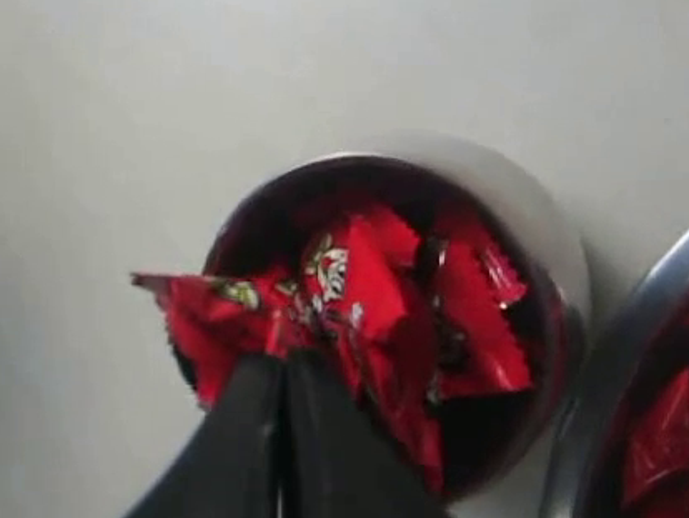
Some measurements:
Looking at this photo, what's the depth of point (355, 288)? 6.1 inches
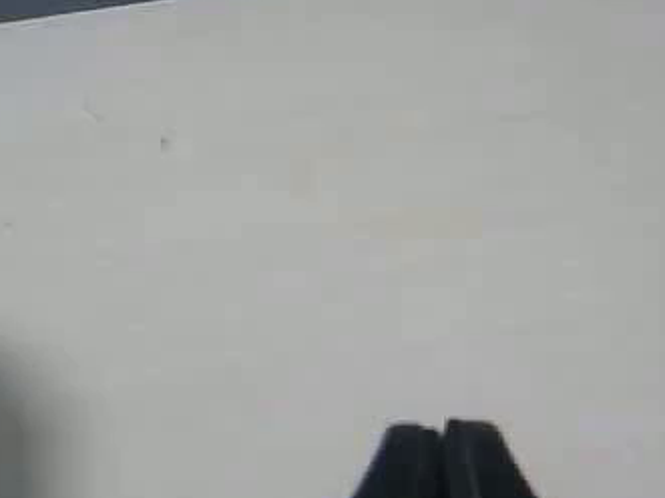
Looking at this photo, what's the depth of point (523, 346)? 14.2 inches
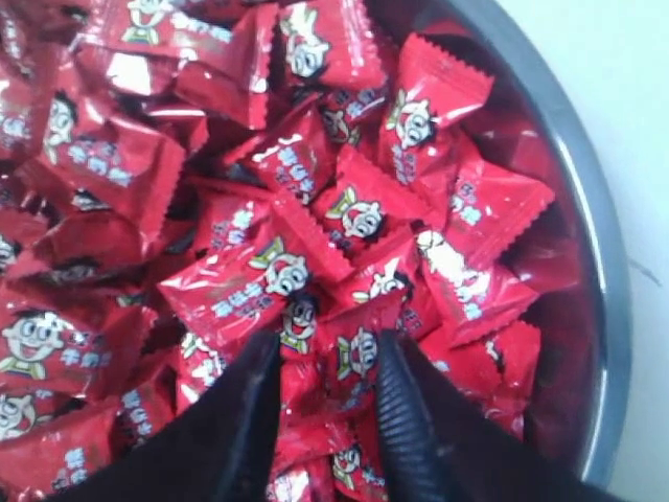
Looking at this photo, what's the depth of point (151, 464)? 2.6 inches
